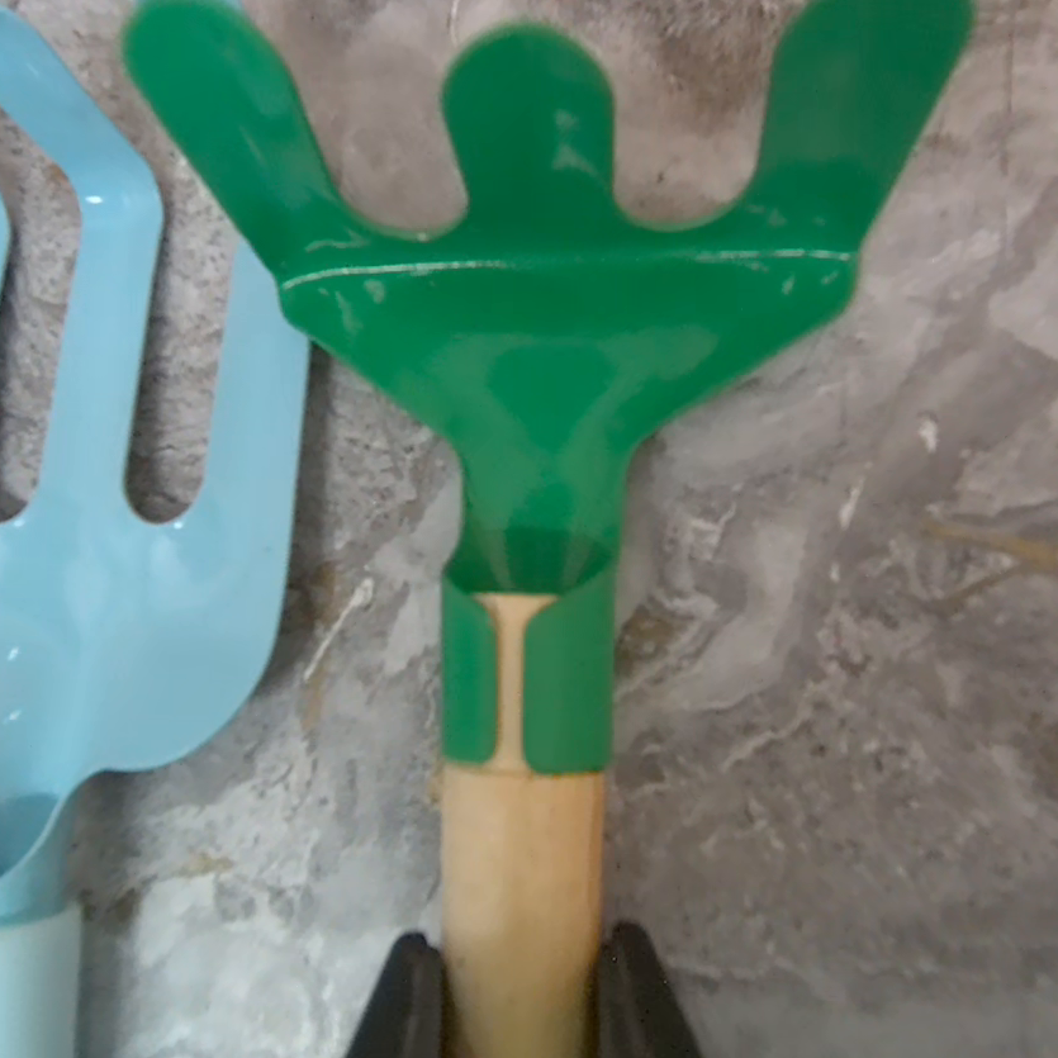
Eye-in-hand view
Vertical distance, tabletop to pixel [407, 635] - 0 inches.
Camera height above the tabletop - 4 inches.
